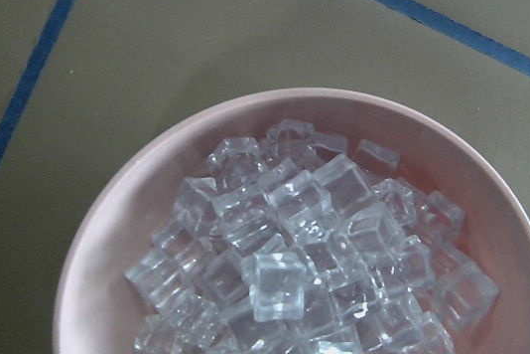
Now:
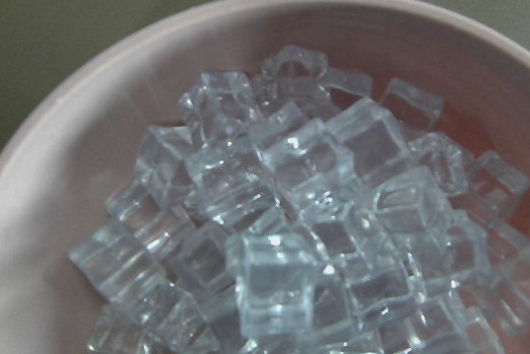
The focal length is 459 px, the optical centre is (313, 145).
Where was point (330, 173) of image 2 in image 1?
[315, 207]
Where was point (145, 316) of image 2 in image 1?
[179, 322]
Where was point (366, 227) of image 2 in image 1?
[343, 247]
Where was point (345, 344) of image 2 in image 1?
[329, 335]
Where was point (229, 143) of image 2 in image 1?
[243, 189]
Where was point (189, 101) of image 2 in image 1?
[214, 159]
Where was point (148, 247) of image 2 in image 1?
[183, 267]
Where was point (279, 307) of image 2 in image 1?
[280, 305]
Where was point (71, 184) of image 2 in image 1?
[131, 220]
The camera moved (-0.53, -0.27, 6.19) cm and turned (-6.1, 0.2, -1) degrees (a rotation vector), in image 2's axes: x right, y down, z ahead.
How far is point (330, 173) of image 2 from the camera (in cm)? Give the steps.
Same point in image 1: (315, 207)
Lens distortion: small
With the camera's turn undone = (315, 207) rotated by (6.1, -0.2, 1) degrees = (313, 158)
Shift in x = 313 - 330 = -17 px
Pixels from centre = 313 - 313 = 0 px
Depth = (focal length * move right - pixels from centre * move ahead) / shift = (459 * (-0.53) - 0 * 6.19) / (-17) = (-243.27 - 0) / (-17) = -243.27 / (-17) = 14.3 cm
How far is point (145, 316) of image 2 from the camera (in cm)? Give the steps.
Same point in image 1: (179, 322)
Lens distortion: small
With the camera's turn undone = (179, 322) rotated by (6.1, -0.2, 1) degrees = (179, 266)
Shift in y = 266 - 316 = -50 px
Pixels from centre = 266 - 145 = 121 px
Depth = (focal length * move down - pixels from centre * move ahead) / shift = (459 * (-0.27) - 121 * 6.19) / (-50) = (-123.93 - 748.99) / (-50) = -872.92 / (-50) = 17.5 cm
